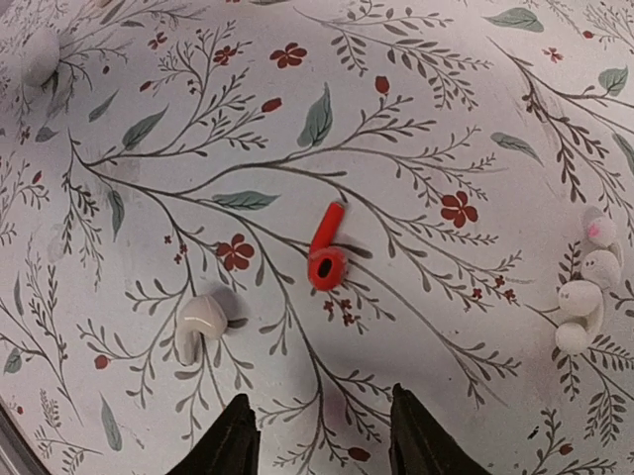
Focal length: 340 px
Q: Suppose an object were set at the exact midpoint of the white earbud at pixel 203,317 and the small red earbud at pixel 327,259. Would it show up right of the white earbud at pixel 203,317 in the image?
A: yes
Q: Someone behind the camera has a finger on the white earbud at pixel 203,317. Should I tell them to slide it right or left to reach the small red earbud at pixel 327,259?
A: right
